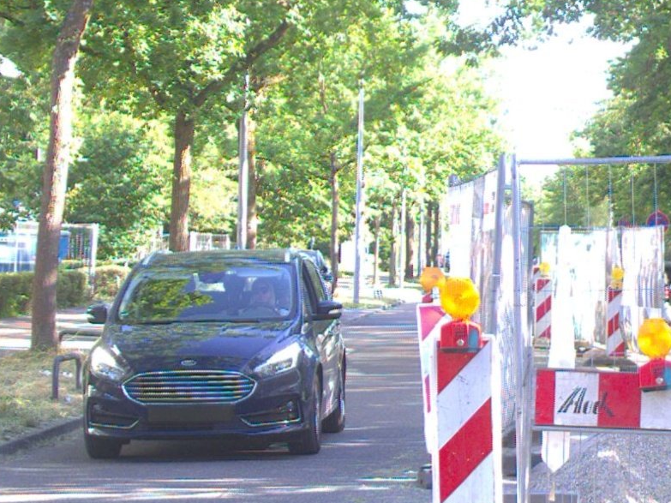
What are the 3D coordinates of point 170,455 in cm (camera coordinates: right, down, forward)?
(-131, 160, 2326)

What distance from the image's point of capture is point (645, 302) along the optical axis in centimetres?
4191

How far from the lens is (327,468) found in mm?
21805

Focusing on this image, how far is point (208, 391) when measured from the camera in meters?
23.2

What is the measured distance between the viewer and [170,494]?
64.4 ft

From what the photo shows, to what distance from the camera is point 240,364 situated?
2316 centimetres

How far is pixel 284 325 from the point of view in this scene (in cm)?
2360

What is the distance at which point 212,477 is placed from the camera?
21.2 meters

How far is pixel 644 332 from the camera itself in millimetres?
42184

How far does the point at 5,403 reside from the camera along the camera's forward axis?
2733cm
